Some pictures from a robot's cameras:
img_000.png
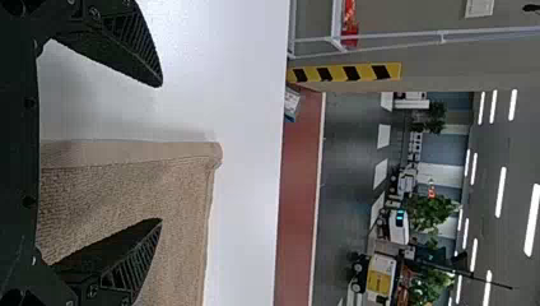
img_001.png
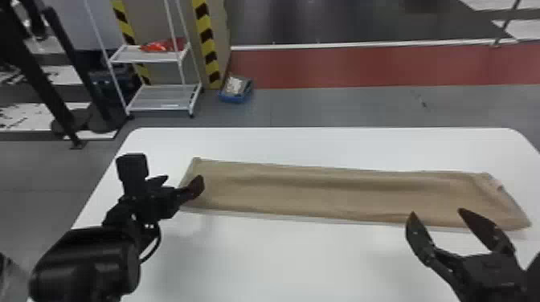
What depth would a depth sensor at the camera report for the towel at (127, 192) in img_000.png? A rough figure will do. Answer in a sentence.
The towel at (127, 192) in img_000.png has a depth from the camera of 0.2 m.
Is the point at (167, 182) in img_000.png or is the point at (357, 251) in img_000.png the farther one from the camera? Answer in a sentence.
Of the point at (167, 182) in img_000.png and the point at (357, 251) in img_000.png, the more distant from the viewpoint is the point at (357, 251) in img_000.png.
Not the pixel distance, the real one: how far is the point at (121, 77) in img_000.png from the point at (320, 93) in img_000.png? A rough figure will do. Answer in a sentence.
In the real scene, the point at (121, 77) in img_000.png and the point at (320, 93) in img_000.png are separated by 2.8 m, point to point.
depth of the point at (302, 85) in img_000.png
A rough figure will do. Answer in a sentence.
The camera sees the point at (302, 85) in img_000.png at a depth of 2.3 m.
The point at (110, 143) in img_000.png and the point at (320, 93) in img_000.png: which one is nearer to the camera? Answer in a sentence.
Between the point at (110, 143) in img_000.png and the point at (320, 93) in img_000.png, the one closer to the camera is the point at (110, 143) in img_000.png.
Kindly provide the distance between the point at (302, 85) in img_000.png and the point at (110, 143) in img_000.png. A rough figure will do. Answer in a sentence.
The actual distance between the point at (302, 85) in img_000.png and the point at (110, 143) in img_000.png is close to 2.2 m.
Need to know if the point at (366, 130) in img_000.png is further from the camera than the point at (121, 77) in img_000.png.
yep
